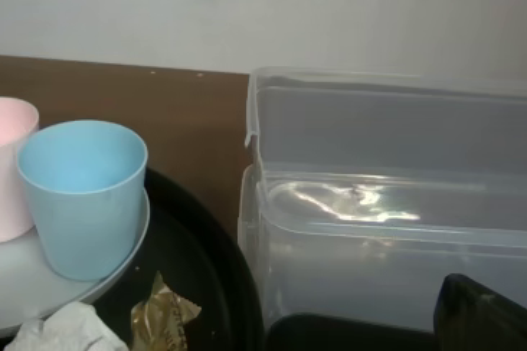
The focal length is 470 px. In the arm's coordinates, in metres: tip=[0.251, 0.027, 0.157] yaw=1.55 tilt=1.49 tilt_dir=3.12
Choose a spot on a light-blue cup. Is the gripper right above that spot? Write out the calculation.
Light-blue cup: at (84, 157)
Going straight down, the gripper lands: below the image
Gap right in the image ≈ -0.085 m
Gap up in the image ≈ 0.207 m
Image right, in the arm's axes = (cos(yaw), sin(yaw)) = (cos(1.55), sin(1.55)) = (0.021, 1.000)
Image up, in the arm's axes = (-sin(yaw), cos(yaw)) = (-1.000, 0.021)
Move = gap right × image right + gap up × image up = -0.085 × (0.021, 1.000) + 0.207 × (-1.000, 0.021) = (-0.209, -0.081) m
New position = tip + move = (0.251, 0.027) + (-0.209, -0.081) = (0.042, -0.054) m
Distance to move = √((-0.209)² + (-0.081)²) = 0.224 m
Lined up (within 0.02 m)? 0.224 ≥ 0.02, so no
